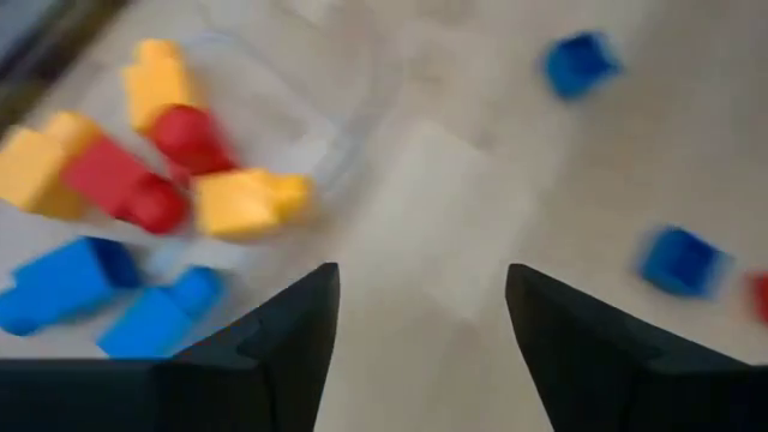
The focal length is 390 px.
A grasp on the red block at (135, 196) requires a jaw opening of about 3 centimeters.
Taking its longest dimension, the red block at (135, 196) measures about 6 centimeters.
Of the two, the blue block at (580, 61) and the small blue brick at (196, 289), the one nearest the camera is the small blue brick.
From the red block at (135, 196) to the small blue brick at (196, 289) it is 6 centimeters.
